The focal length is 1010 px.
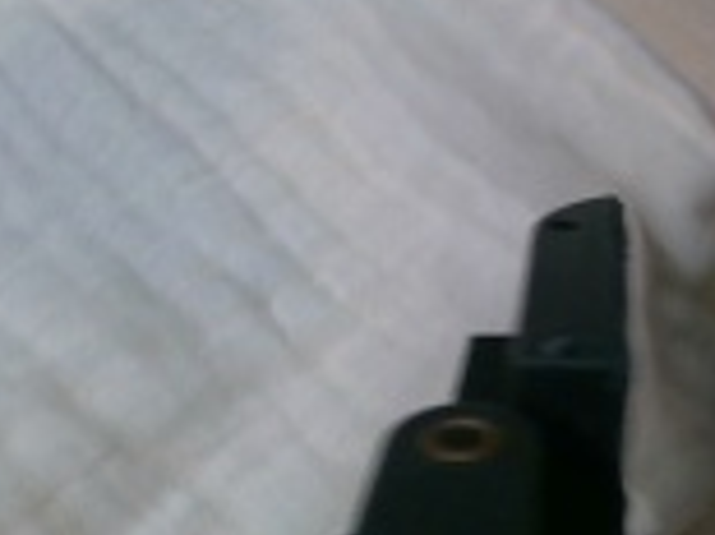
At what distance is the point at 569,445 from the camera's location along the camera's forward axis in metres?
0.072

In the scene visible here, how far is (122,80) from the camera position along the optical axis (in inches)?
6.36

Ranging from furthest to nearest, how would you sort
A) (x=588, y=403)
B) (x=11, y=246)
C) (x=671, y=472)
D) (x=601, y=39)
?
(x=11, y=246) → (x=601, y=39) → (x=671, y=472) → (x=588, y=403)

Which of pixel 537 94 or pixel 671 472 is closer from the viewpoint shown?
pixel 671 472

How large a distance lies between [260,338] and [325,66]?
0.132 ft

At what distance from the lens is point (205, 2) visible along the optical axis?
164 mm

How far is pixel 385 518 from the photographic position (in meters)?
0.062

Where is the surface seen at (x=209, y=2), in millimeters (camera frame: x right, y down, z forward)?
(-22, -42, 164)

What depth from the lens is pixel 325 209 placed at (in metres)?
0.147

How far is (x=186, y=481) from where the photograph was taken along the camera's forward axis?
0.450 feet

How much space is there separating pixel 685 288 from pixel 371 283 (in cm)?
4.4

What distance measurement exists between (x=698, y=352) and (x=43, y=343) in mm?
88

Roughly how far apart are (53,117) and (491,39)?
6.7 cm

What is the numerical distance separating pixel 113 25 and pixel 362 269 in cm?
5.9

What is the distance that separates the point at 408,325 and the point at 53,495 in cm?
5.1

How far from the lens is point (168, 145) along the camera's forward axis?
6.13 inches

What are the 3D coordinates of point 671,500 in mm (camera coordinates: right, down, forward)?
(33, 25, 104)

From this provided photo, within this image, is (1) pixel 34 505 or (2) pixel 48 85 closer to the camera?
(1) pixel 34 505

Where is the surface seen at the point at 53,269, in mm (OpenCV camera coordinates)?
(-41, 0, 152)

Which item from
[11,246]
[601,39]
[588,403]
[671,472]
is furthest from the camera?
[11,246]

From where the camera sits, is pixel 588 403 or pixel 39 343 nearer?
pixel 588 403

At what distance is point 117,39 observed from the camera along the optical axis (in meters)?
0.164

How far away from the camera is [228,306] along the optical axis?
0.474ft
